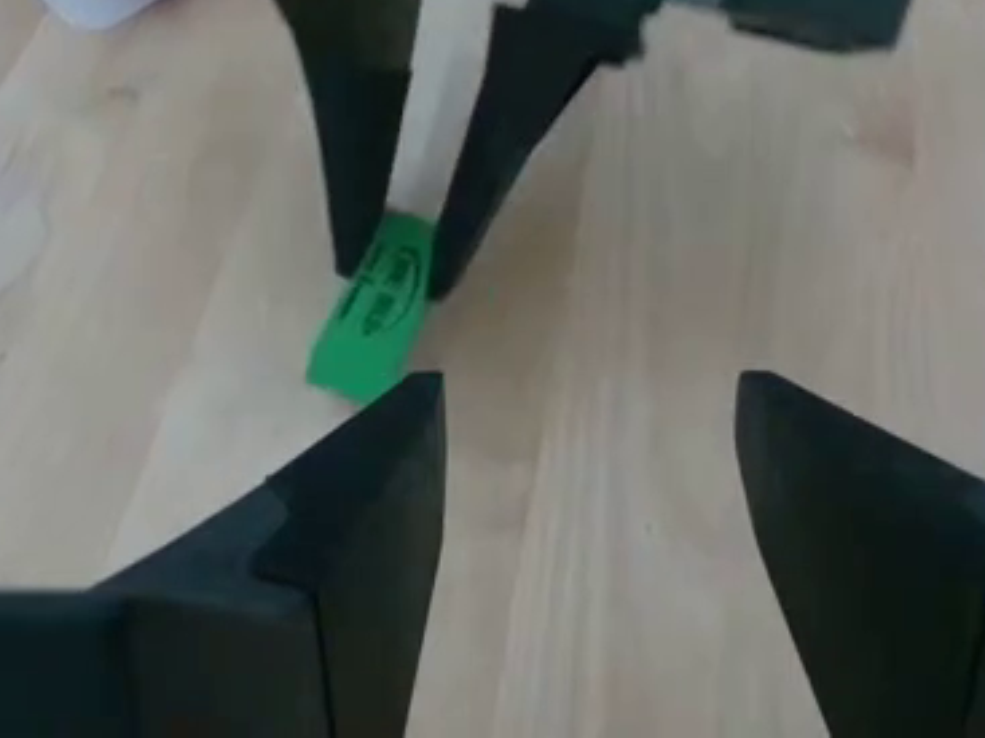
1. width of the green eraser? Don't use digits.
two centimetres
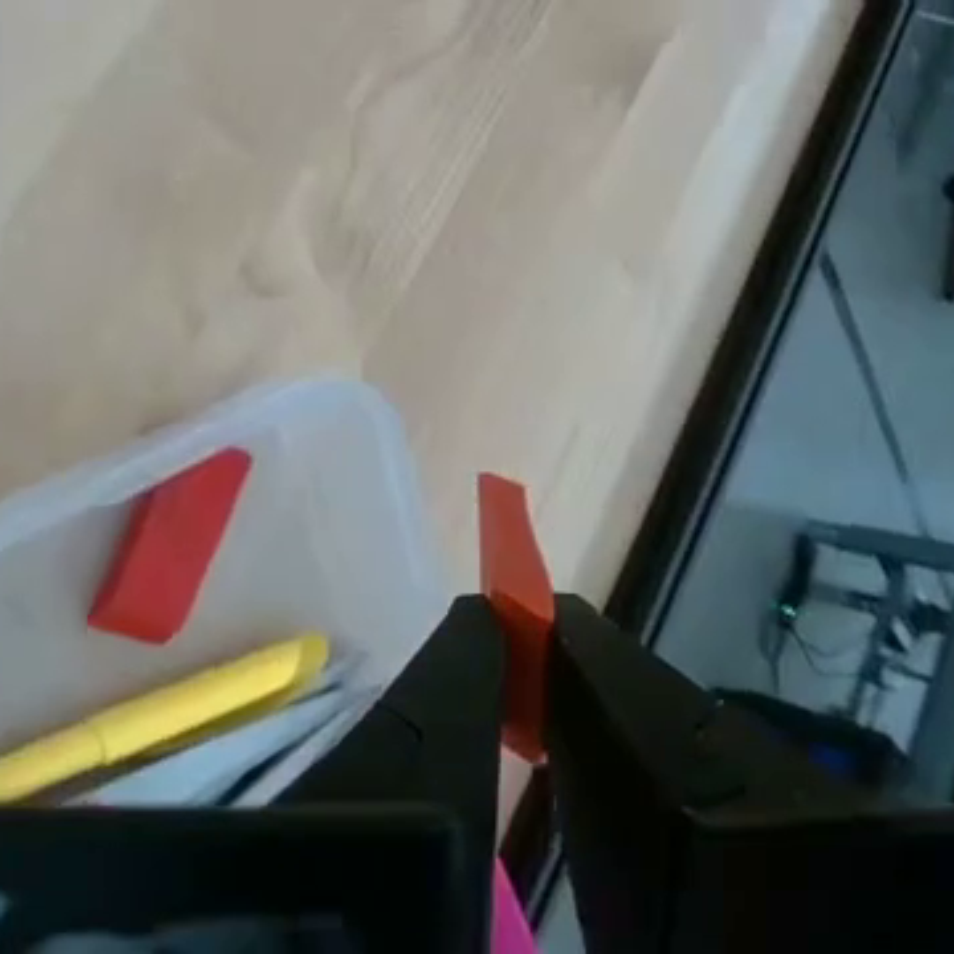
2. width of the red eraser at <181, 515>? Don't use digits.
two centimetres
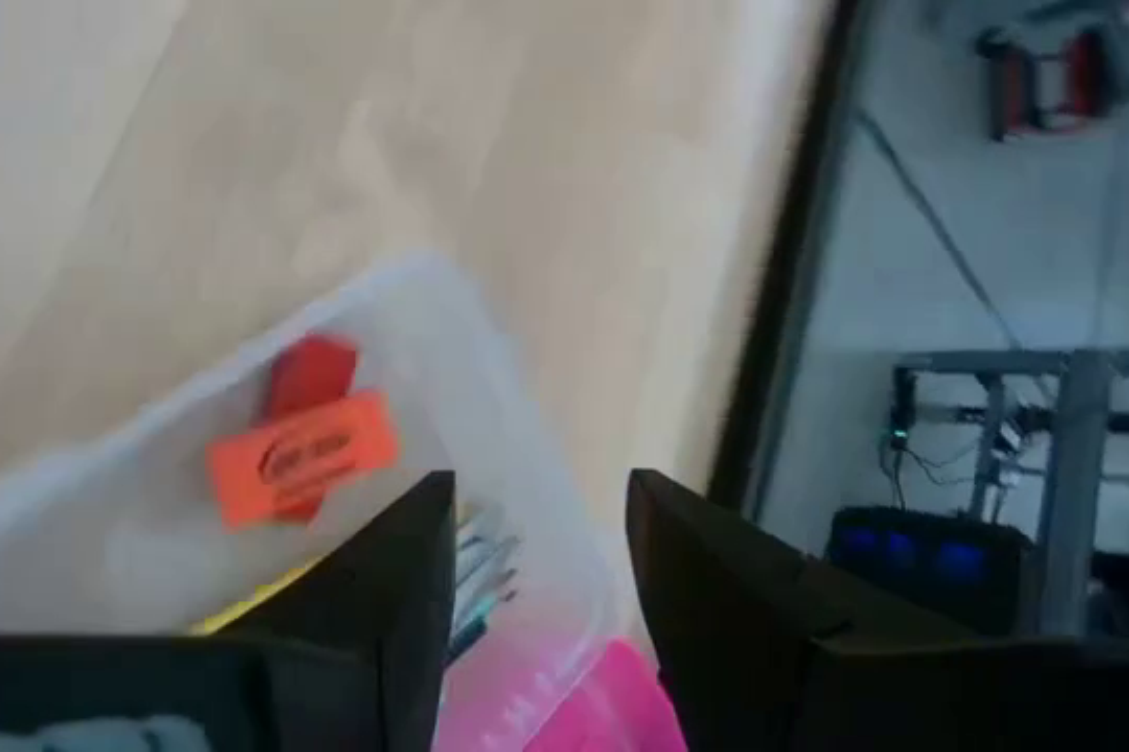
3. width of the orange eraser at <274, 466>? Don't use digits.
two centimetres
